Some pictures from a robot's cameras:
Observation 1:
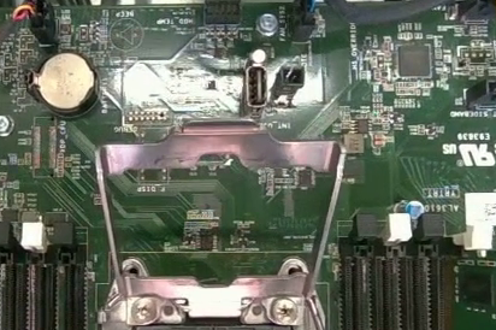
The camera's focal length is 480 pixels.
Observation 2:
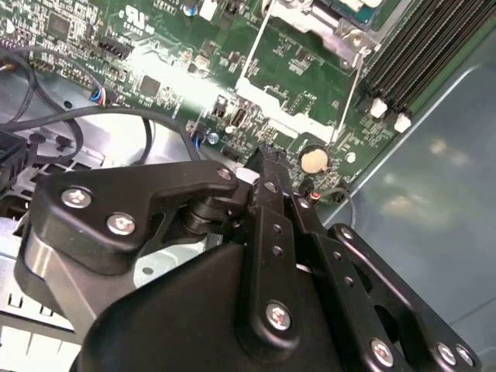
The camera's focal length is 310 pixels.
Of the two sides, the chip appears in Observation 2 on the left.
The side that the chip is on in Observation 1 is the right.
